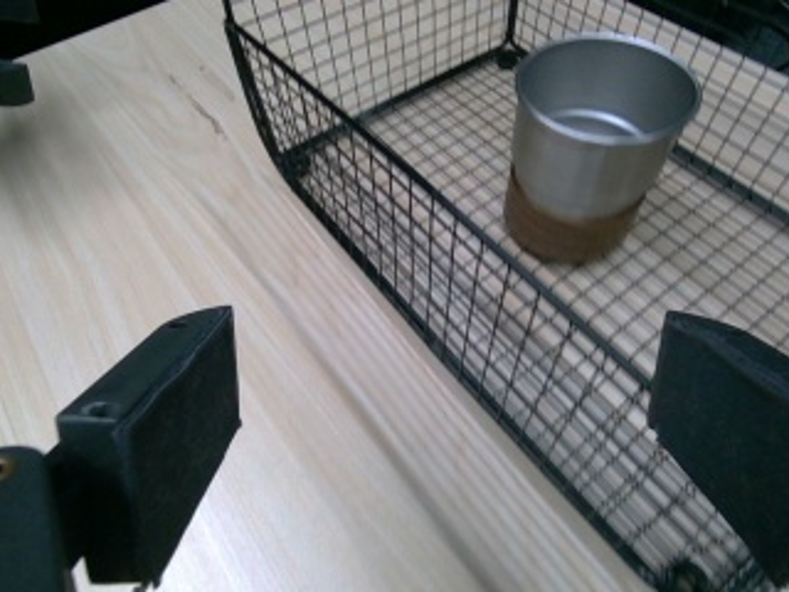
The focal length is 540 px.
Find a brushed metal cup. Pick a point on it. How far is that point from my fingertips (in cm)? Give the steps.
Where the fingertips would meet: at (433, 337), depth ≈ 11.2 cm
Brushed metal cup: at (607, 94), depth ≈ 27.2 cm
Forward = object depth - fingertip depth = 27.2 - 11.2 = 16.0 cm
Right of the fingertips ≈ 10.2 cm
Down from the fingertips ≈ -11.2 cm
Straight-line distance = sqrt(forward^2 + right^2 + down^2) = sqrt(16.0^2 + 10.2^2 + (-11.2)^2) = 22.0 cm
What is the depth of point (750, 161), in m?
0.32
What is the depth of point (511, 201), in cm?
28.1
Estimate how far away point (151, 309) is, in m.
0.29
